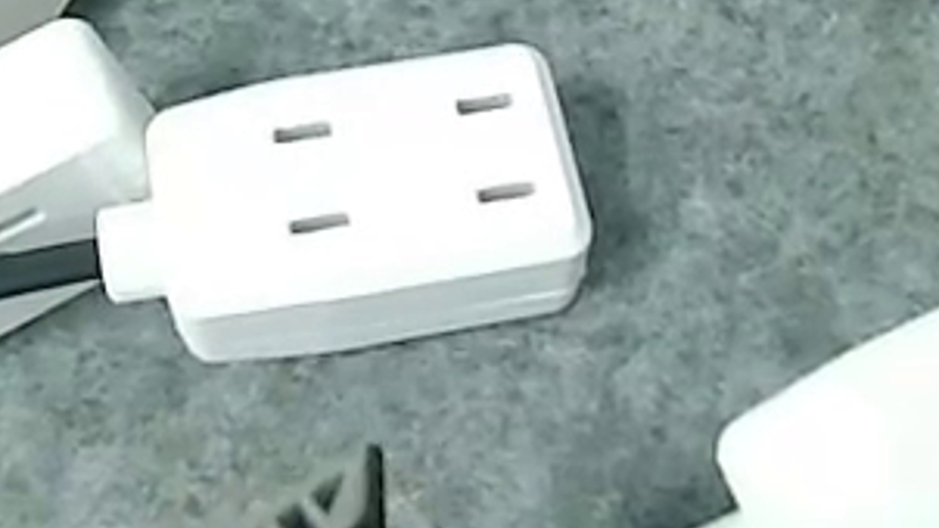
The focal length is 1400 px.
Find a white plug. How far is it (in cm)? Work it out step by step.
Pixel: (371, 203)
Edge pixels: (100, 249), (572, 171)
Size in the image = sqrt((572 - 100)^2 + (249 - 171)^2) = 478 px
Real size ≈ 5.8 cm
Depth = focal length * real size / size in the image = 1400 * 5.8 / 478 = 17.0 cm
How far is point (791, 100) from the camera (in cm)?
18.9
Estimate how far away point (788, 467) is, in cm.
14.9
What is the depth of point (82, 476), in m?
0.19
